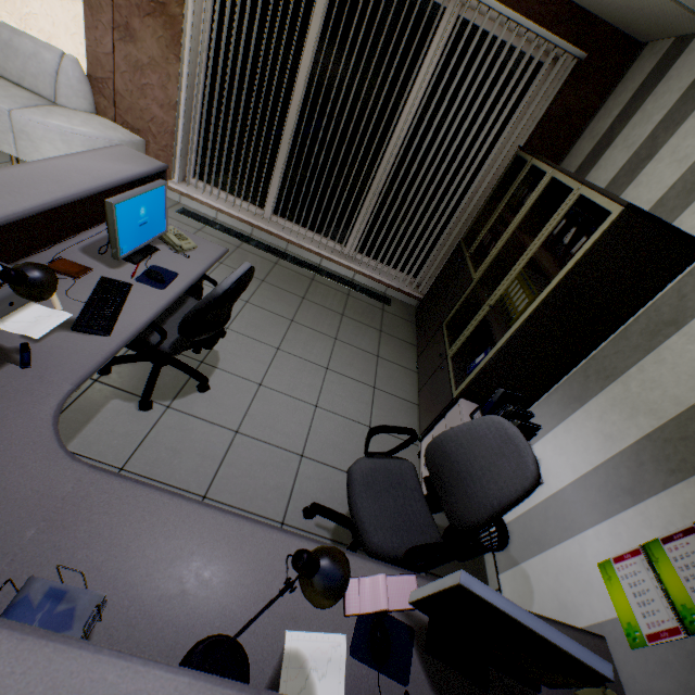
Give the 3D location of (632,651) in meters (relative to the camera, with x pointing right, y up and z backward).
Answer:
(1.23, -1.31, -1.50)

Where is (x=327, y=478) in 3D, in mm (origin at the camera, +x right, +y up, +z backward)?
(-144, -941, -2498)

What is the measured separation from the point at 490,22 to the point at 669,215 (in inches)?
103

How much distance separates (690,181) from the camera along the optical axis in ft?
7.02

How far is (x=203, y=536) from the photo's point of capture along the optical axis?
4.13ft

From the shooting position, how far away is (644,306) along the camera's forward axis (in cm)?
210

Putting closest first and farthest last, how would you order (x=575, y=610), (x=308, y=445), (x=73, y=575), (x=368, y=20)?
(x=73, y=575) < (x=575, y=610) < (x=308, y=445) < (x=368, y=20)

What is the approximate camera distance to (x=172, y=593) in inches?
43.8

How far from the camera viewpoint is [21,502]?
1134 mm

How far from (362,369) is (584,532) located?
215cm

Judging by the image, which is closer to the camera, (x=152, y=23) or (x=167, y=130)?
(x=152, y=23)

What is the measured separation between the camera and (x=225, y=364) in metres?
2.90

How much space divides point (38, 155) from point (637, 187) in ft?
18.1

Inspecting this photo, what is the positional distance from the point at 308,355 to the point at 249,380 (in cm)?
70

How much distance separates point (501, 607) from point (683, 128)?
3176 mm

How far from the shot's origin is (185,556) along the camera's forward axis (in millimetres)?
1196

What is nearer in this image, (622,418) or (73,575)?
(73,575)

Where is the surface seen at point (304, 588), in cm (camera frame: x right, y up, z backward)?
(-11, -62, -90)

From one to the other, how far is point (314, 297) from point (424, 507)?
283 centimetres

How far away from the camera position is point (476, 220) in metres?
3.97

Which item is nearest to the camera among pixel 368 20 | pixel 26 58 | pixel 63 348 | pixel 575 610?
pixel 63 348

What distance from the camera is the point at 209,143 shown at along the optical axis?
4027mm

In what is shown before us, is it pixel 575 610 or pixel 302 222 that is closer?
pixel 575 610
